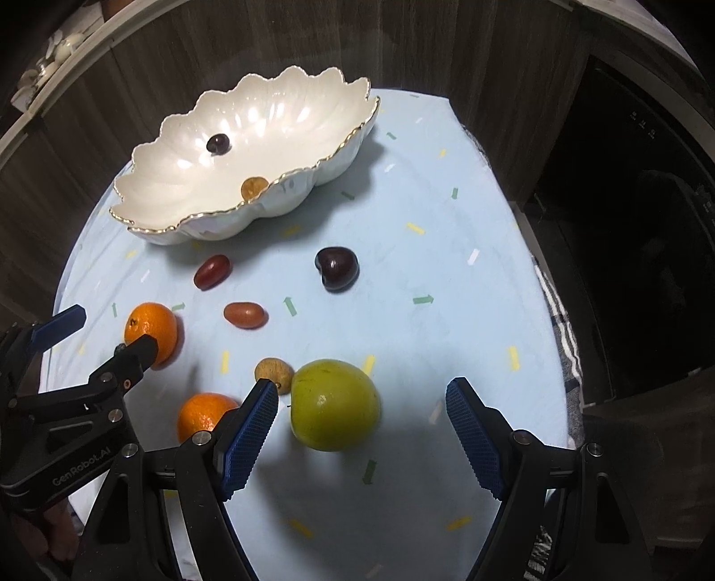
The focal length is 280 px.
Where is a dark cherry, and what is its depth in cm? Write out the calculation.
Pixel: (336, 263)
Opposite edges: (330, 247), (346, 287)
Apparent size = sqrt((346 - 330)**2 + (287 - 247)**2) = 43 px
Real size ~ 2.9 cm
Distance from the camera = focal length * real size / apparent size = 280 * 2.9 / 43 = 18.9 cm
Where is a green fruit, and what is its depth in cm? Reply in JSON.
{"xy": [334, 398], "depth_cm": 12.0}
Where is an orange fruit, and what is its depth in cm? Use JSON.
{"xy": [202, 410], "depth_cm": 12.8}
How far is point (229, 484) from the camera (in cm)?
6.1
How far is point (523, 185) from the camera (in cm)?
66.4
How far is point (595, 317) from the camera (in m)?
0.461
